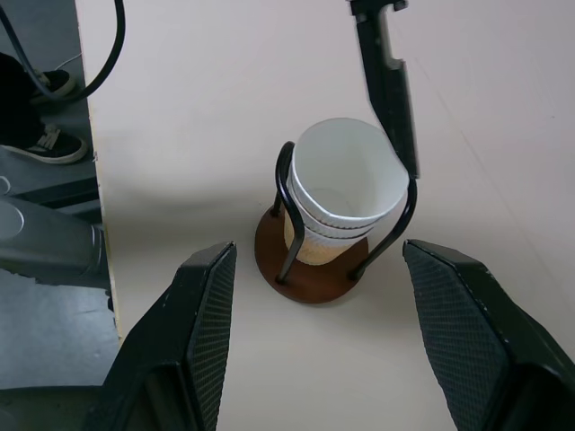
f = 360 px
(1) The spot at [196, 198] — depth? Answer in a sentence.
Solution: Relative to the camera, the spot at [196, 198] sits at a depth of 0.345 meters.
(2) How distant is the spot at [260, 127] from the spot at [196, 198]? Answer in a sentence.
Solution: The spot at [196, 198] and the spot at [260, 127] are 0.108 meters apart.
(3) Depth estimate for the spot at [294, 291], please. Answer in a sentence.
Solution: Looking through the camera, the spot at [294, 291] is about 0.314 meters away.
(4) Who is nearer to the camera, the spot at [191, 237] or the spot at [211, 59]? Answer in a sentence.
Solution: In the depth comparison of the spot at [191, 237] and the spot at [211, 59], the closer one is the spot at [191, 237].
